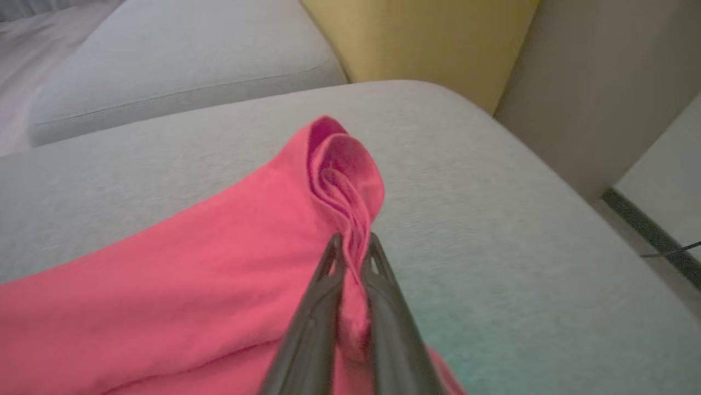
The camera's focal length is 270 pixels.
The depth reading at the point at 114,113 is 409 millimetres.
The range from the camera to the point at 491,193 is 219 millimetres.
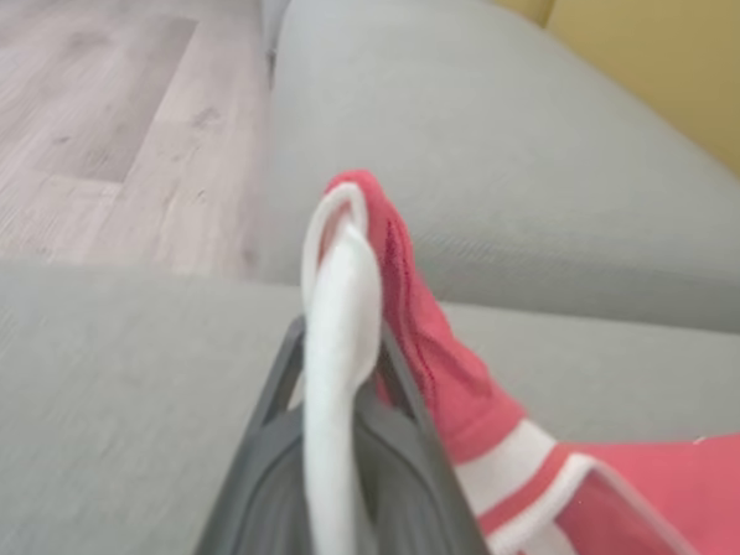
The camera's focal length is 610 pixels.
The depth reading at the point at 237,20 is 2155 millimetres.
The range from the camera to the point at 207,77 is 1624 millimetres.
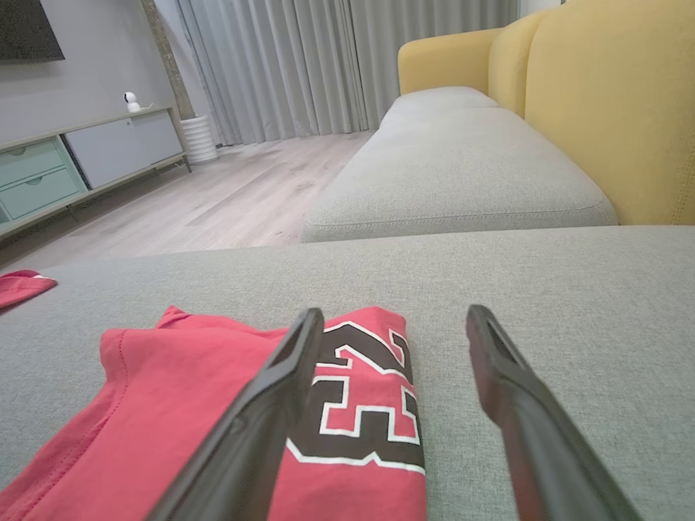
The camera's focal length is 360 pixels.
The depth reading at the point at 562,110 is 900 millimetres.
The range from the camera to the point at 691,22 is 410 millimetres.
